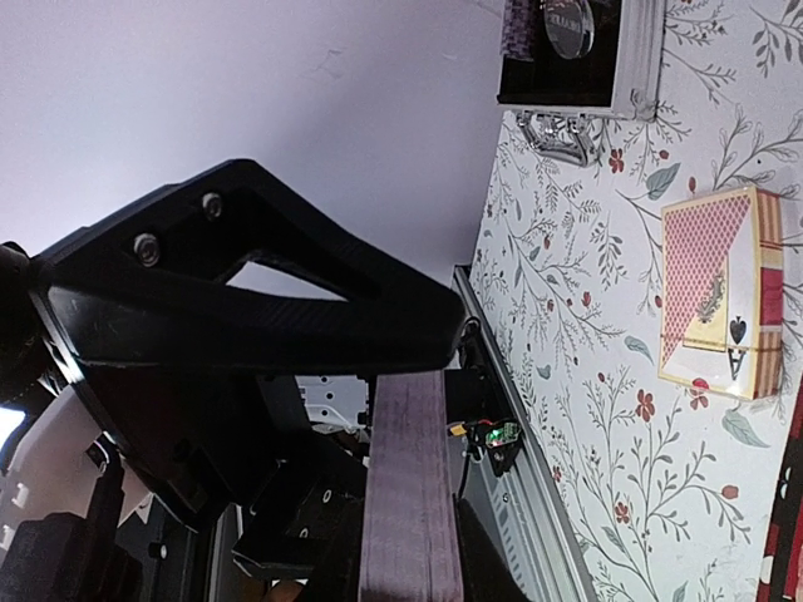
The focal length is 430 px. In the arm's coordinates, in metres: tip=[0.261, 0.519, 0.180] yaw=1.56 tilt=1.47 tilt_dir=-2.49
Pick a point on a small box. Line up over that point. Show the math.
Small box: at (723, 253)
Where the gripper would land: (801, 444)
Gap right in the image ≈ 0.000 m
Gap up in the image ≈ 0.089 m
Image right, in the arm's axes = (cos(yaw), sin(yaw)) = (cos(1.56), sin(1.56)) = (0.011, 1.000)
Image up, in the arm's axes = (-sin(yaw), cos(yaw)) = (-1.000, 0.011)
Move = gap right × image right + gap up × image up = 0.000 × (0.011, 1.000) + 0.089 × (-1.000, 0.011) = (-0.089, 0.001) m
Target = tip + move = (0.261, 0.519) + (-0.089, 0.001) = (0.172, 0.520) m
Distance to move = √((-0.089)² + 0.001²) = 0.089 m
Lined up before moving (within 0.02 m)? 0.089 ≥ 0.02, so no
